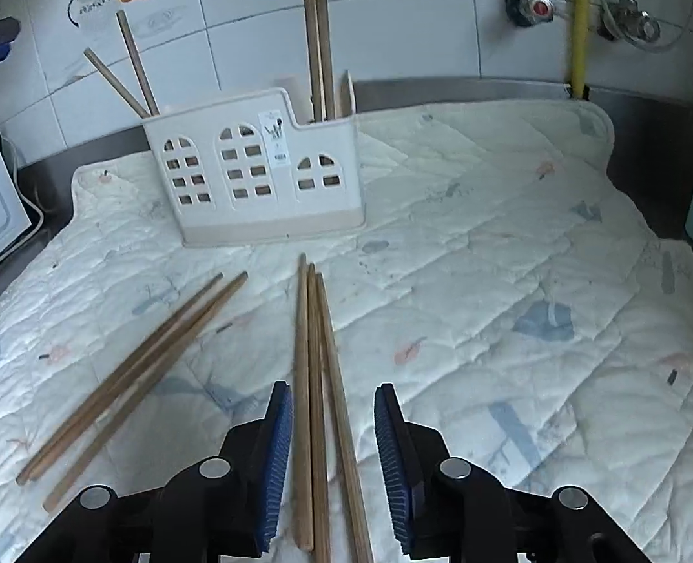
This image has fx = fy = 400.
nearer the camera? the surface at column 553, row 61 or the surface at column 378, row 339 The surface at column 378, row 339.
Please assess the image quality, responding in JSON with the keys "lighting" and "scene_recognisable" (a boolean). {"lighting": "somewhat dim and cool", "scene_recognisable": true}
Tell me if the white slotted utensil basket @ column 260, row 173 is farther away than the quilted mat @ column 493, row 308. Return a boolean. True
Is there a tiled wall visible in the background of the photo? Yes, there is.
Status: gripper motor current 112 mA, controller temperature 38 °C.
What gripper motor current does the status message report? 112 mA
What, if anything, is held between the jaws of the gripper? The gripper is not holding anything, as its jaws are open.
